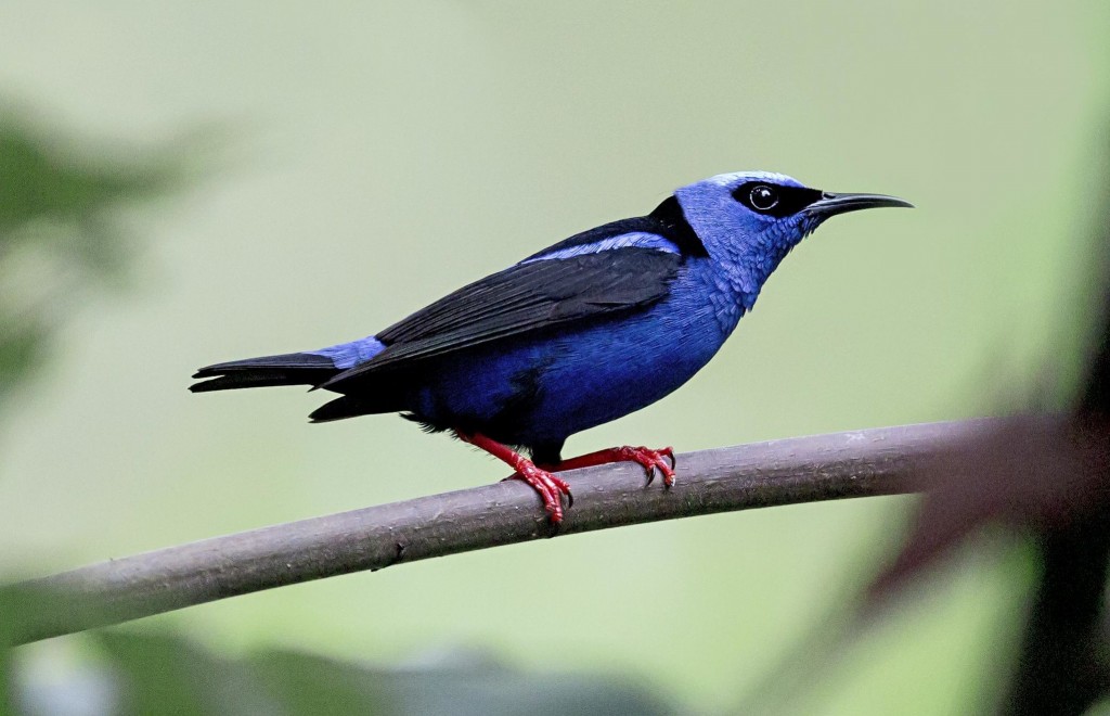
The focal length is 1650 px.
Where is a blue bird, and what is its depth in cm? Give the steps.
Location: (572, 328)
Edge pixels: (190, 388), (906, 205)
Apparent size = sqrt((906 - 190)**2 + (388 - 205)**2) = 739 px
Physical size ~ 13.1 cm
Distance from the camera = focal length * physical size / apparent size = 1650 * 13.1 / 739 = 29.2 cm
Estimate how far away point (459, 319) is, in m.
0.286
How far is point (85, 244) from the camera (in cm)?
14.9
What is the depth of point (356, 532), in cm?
21.0
